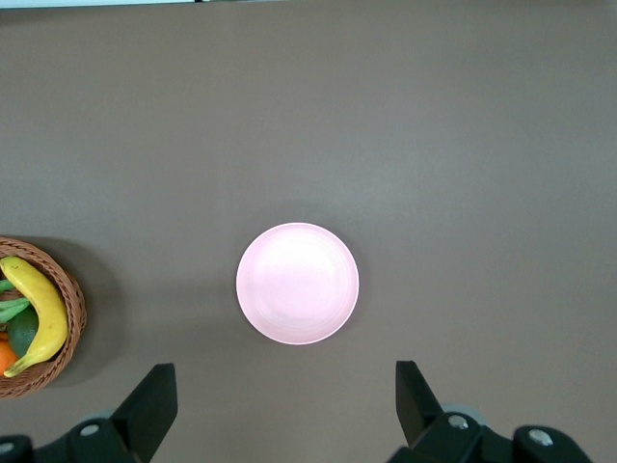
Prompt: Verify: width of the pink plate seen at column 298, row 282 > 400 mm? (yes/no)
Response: No.

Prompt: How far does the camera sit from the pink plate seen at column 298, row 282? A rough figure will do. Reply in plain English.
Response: The camera is separated from the pink plate seen at column 298, row 282 by 62 cm.

